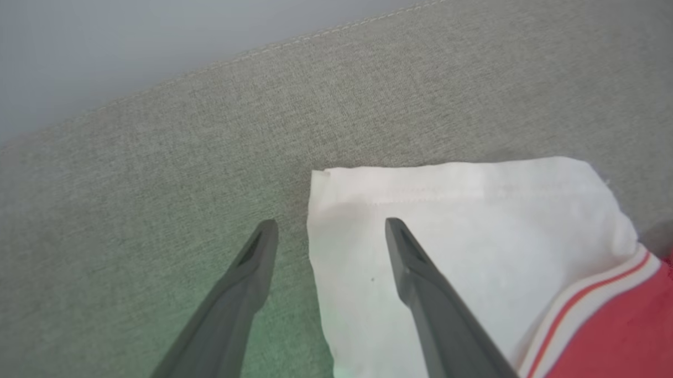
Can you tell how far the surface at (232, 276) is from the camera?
around 3.0 in
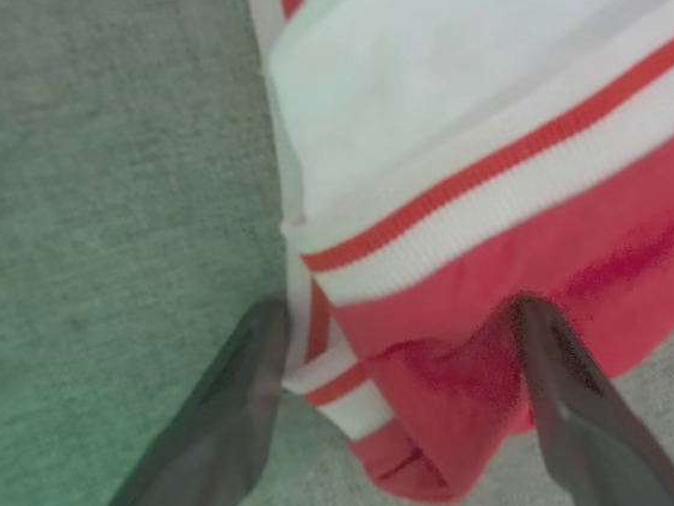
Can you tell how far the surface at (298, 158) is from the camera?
around 3.3 in
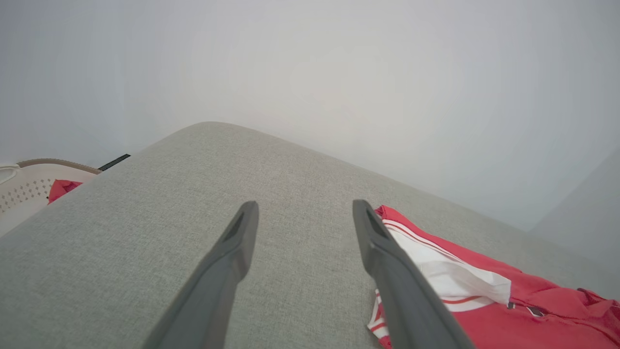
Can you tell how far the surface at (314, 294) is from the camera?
around 8.8 in
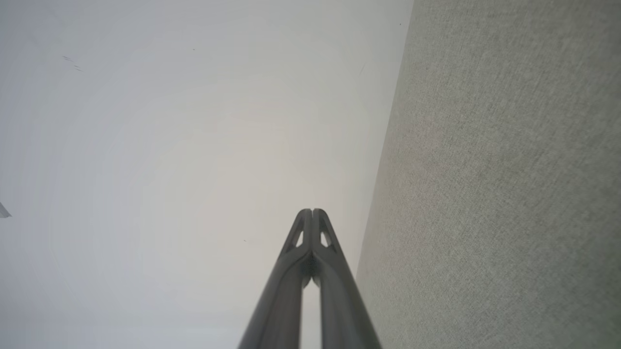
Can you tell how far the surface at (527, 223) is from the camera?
around 5.2 in
